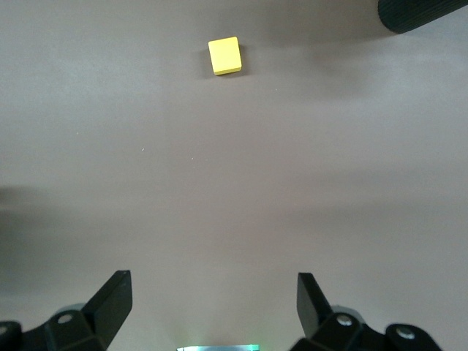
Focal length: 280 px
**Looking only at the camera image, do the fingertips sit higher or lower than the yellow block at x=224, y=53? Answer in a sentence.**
In the camera image, the fingertips appear lower than the yellow block at x=224, y=53.

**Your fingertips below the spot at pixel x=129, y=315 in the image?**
No.

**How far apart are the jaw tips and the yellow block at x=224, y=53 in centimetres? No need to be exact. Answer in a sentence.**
The yellow block at x=224, y=53 sits 41 centimetres from the gripper's fingertips.

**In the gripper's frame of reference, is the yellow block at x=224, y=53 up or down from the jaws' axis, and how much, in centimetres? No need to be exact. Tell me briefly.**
Move 23 centimetres up.

